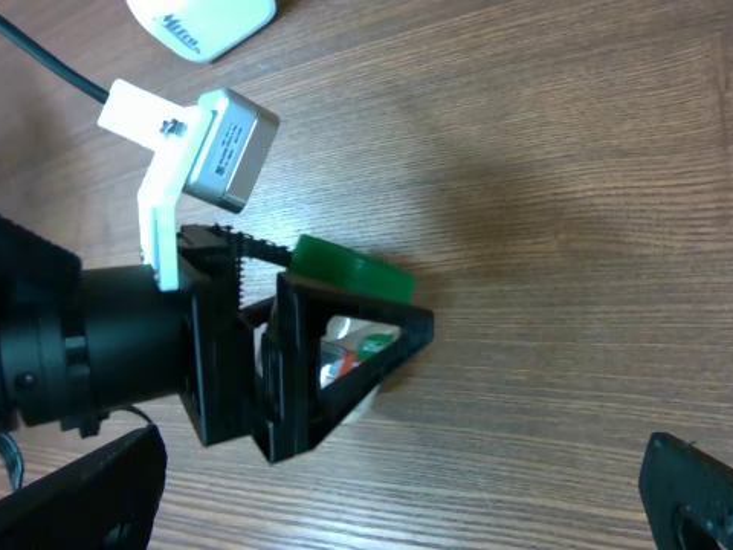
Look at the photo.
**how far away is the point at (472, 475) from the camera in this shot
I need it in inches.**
around 10.1 in

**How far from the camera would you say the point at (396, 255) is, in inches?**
around 11.5 in

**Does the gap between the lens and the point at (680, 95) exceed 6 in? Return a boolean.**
true

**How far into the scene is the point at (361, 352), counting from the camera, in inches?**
around 9.2 in

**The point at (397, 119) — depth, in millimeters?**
around 302 mm

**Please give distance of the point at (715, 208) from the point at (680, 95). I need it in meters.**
around 0.058 m

